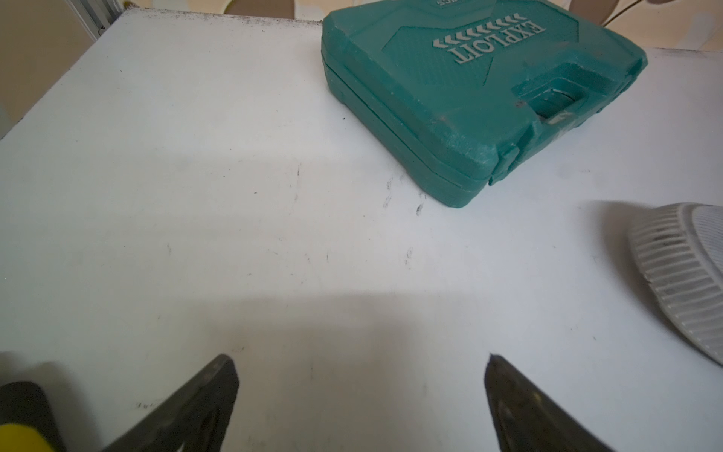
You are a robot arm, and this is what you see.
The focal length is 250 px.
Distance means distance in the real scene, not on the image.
point-to-point distance point (453,426)–point (270,260) = 0.128 metres
estimated depth of point (415,239) = 0.172 metres
point (211,107)/point (270,260) closer to camera = Point (270,260)
estimated depth of point (568,207) = 0.196 metres
point (453,426) or point (243,81) farther away = Point (243,81)
line length point (595,28) to point (415,239) = 0.267 metres
point (243,81) distance from point (568,207) = 0.308 metres
viewer distance to point (595,28) = 0.237 metres
